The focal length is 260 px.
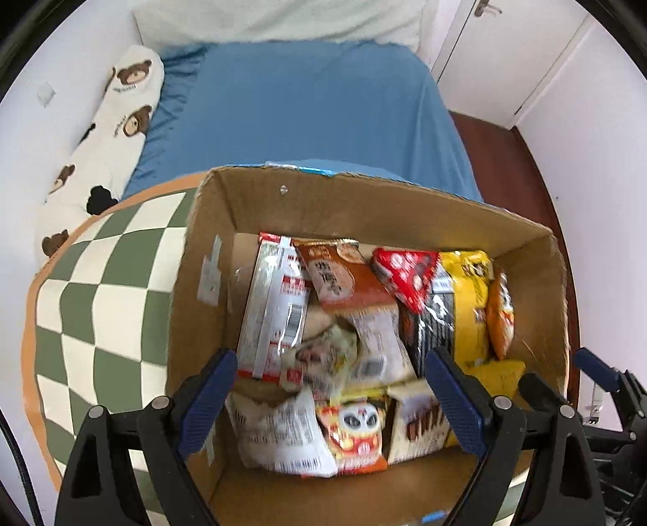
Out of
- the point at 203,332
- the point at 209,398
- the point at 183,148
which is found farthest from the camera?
the point at 183,148

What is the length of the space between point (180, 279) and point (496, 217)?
0.746 ft

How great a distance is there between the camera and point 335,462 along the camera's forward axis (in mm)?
154

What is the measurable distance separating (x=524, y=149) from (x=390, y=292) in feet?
7.189

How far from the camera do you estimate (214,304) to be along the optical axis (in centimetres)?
18.0

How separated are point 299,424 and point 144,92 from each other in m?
1.109

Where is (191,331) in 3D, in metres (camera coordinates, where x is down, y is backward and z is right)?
(0.040, -0.136, -0.079)

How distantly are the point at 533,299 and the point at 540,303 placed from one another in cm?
1.0

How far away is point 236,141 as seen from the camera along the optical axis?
0.665 m

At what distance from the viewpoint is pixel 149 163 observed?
626mm

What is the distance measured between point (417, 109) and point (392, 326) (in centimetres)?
84.7

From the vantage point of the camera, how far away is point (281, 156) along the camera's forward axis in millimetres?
659

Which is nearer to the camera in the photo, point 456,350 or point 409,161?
point 456,350

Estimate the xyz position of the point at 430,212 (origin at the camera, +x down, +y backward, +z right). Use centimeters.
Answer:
(-3.8, -17.9, 8.0)

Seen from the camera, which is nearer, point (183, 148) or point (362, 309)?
point (362, 309)

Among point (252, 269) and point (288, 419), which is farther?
point (252, 269)

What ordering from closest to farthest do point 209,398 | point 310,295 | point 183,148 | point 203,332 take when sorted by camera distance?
point 209,398, point 203,332, point 310,295, point 183,148

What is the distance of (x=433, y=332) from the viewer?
0.668 ft

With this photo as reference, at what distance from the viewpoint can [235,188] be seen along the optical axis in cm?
16.0

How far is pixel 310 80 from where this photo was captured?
2.482 ft

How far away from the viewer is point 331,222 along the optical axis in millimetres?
204

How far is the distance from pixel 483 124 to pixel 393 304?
2053 millimetres

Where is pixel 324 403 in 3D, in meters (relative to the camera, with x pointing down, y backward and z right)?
(0.107, -0.176, 0.001)
